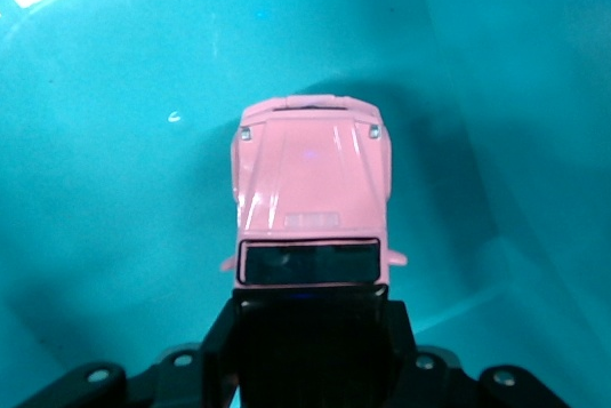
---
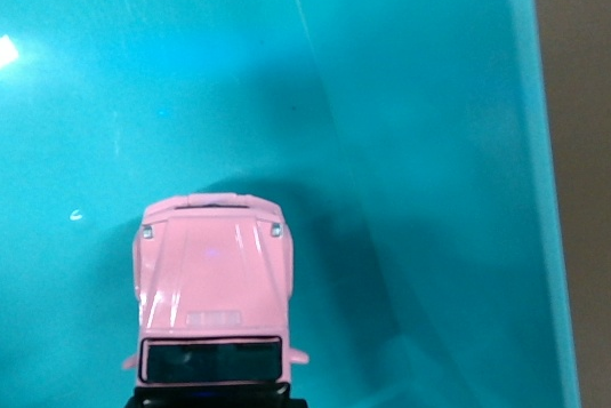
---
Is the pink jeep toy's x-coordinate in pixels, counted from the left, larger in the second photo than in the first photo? no
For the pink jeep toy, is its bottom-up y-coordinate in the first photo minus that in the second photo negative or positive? positive
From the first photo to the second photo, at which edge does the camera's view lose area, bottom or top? bottom
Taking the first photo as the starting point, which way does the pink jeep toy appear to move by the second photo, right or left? left
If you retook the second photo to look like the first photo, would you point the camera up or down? down
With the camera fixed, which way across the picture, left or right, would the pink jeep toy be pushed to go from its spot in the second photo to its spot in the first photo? right
